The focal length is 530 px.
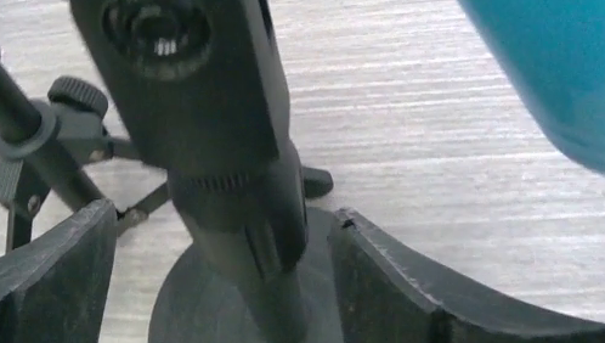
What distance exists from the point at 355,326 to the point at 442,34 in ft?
0.67

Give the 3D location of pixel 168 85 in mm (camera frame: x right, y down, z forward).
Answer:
(-17, -11, 66)

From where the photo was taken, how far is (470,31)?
0.29 metres

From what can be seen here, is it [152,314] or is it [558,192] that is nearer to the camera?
[152,314]

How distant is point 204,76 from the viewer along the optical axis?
66 mm

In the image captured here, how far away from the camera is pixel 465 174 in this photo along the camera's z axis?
24.6 cm

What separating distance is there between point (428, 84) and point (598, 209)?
0.09 metres

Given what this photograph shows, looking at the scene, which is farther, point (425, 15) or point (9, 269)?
point (425, 15)

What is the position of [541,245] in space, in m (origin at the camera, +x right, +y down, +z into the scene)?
(0.096, 0.030, 0.229)

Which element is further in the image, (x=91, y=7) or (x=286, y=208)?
(x=286, y=208)

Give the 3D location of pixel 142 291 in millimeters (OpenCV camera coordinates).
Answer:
(-70, 52, 224)

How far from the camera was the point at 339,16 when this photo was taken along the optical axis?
29.7cm

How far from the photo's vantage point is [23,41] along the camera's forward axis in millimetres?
302

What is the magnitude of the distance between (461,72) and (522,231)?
0.284 ft

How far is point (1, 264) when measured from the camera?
94 millimetres

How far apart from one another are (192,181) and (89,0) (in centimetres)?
3.2

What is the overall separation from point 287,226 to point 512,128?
0.19m

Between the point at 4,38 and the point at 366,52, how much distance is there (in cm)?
22.2

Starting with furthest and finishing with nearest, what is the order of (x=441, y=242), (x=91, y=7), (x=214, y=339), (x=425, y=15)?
(x=425, y=15)
(x=441, y=242)
(x=214, y=339)
(x=91, y=7)

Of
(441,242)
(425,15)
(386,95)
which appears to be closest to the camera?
(441,242)

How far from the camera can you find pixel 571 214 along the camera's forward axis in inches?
9.25

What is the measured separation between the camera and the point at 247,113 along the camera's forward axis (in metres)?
0.07

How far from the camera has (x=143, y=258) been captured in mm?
231
